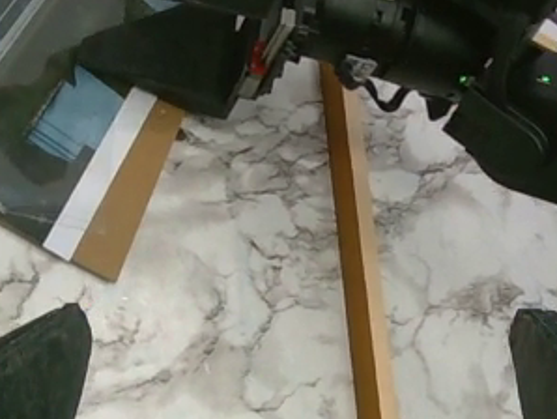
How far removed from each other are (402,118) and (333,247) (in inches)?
5.61

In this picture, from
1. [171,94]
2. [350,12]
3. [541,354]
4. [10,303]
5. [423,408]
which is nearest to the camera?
[541,354]

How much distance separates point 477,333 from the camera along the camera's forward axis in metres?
0.55

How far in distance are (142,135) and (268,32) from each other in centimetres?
9.2

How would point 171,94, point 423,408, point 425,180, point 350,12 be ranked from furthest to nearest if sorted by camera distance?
point 425,180
point 423,408
point 171,94
point 350,12

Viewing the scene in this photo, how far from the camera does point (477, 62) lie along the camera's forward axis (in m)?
0.39

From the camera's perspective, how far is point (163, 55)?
0.40 meters

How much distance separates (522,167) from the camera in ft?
1.20

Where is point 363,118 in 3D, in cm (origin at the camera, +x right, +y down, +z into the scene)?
(6.3, -6.6, 53.4)

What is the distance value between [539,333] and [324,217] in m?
0.35

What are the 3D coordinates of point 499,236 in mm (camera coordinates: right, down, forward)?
(188, 23, 608)

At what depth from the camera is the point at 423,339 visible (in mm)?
509

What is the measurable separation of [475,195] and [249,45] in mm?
294

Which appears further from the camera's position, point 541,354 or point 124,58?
point 124,58

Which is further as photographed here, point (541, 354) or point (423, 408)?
point (423, 408)

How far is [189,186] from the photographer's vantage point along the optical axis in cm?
41.8

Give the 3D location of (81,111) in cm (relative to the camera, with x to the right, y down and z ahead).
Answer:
(-10.0, -5.0, 38.3)

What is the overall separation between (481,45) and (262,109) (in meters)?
0.15

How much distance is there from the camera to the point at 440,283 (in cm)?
53.7

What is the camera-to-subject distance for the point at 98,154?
38.2 centimetres

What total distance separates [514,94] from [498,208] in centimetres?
26.9

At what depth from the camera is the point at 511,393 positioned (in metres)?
0.56

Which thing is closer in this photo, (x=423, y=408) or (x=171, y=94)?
(x=171, y=94)
